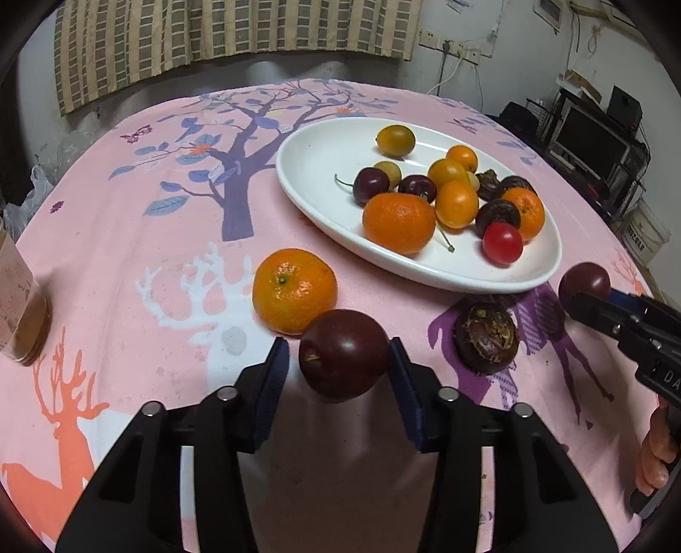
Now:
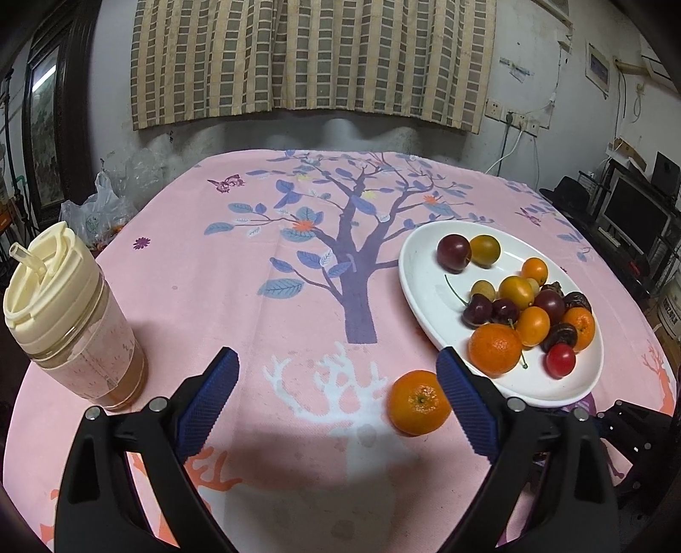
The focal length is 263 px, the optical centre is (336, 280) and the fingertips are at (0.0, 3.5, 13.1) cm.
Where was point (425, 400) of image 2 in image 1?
[287, 279]
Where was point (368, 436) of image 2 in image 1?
[235, 341]
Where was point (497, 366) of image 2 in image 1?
[397, 235]
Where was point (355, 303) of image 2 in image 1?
[235, 202]
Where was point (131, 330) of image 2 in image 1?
[33, 278]
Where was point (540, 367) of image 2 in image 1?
[476, 253]
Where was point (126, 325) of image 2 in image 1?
[22, 268]
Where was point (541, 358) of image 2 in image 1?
[476, 244]
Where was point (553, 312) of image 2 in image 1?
[488, 199]
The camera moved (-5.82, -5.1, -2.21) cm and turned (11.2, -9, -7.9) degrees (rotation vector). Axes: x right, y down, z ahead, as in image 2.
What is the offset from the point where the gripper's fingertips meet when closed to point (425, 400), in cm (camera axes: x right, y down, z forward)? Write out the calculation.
Same point in image 1: (287, 279)
Lens distortion: too large to triangulate
Depth: about 13.8 cm
Right of the camera: about 5.3 cm
Down from the camera: about 7.1 cm
From the fingertips = (right, down, depth) - fingertips = (5.3, 7.1, 13.8) - (0.0, 3.5, 13.1) = (5.3, 3.6, 0.7) cm
Between the fingers? no
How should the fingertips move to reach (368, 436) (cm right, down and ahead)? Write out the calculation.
Same point in image 1: (235, 341)
Lens distortion: too large to triangulate
Depth: about 14.6 cm
Right of the camera: about 2.0 cm
Down from the camera: about 10.1 cm
From the fingertips = (right, down, depth) - fingertips = (2.0, 10.1, 14.6) - (0.0, 3.5, 13.1) = (2.0, 6.6, 1.5) cm
Between the fingers? no
